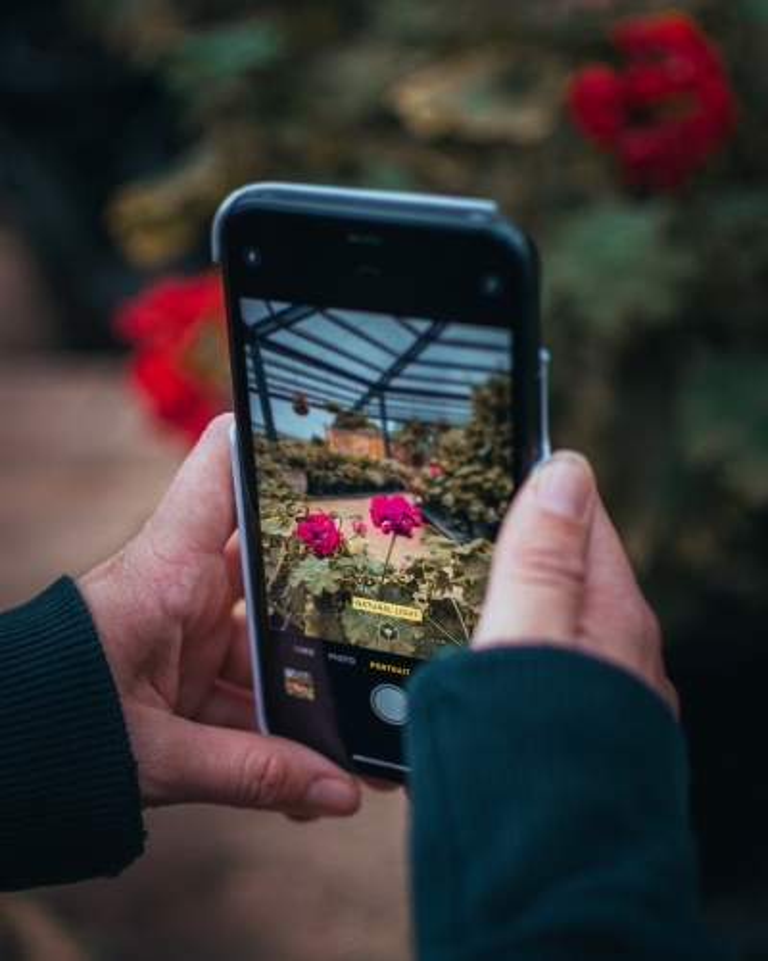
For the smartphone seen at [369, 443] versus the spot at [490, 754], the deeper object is the smartphone seen at [369, 443].
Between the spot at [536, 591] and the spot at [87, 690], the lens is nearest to the spot at [536, 591].
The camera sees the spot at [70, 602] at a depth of 51 cm.
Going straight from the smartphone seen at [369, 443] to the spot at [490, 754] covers 10 cm.
